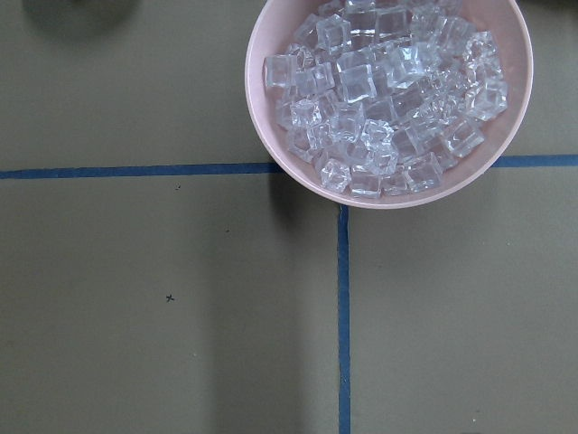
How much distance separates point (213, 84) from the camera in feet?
1.363

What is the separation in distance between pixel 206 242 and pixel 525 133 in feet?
1.026

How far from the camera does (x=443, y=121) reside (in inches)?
12.87

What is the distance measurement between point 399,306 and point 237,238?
16.4cm

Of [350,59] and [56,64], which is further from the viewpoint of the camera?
[56,64]

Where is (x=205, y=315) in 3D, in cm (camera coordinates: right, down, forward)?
(-8.1, 9.6, 40.2)

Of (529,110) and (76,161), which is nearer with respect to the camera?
(529,110)

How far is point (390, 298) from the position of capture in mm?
382

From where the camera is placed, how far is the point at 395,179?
13.19 inches

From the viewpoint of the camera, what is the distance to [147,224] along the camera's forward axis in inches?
16.32

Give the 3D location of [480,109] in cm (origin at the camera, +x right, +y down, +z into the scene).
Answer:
(14.6, -8.1, 32.0)

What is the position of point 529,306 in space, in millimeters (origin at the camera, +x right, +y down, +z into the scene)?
(212, 80, 368)

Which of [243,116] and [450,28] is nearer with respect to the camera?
[450,28]

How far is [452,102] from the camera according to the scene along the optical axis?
326mm

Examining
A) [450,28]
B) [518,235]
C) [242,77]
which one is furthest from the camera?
[242,77]

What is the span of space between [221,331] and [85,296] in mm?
144

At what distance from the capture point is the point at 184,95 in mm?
418

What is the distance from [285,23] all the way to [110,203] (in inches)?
9.54

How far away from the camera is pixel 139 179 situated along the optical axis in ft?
1.373

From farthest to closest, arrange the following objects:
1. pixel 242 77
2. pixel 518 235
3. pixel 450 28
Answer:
1. pixel 242 77
2. pixel 518 235
3. pixel 450 28

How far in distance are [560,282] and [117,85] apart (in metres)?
0.461

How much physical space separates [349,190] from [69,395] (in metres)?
0.340

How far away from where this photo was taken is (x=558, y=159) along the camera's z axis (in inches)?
14.70
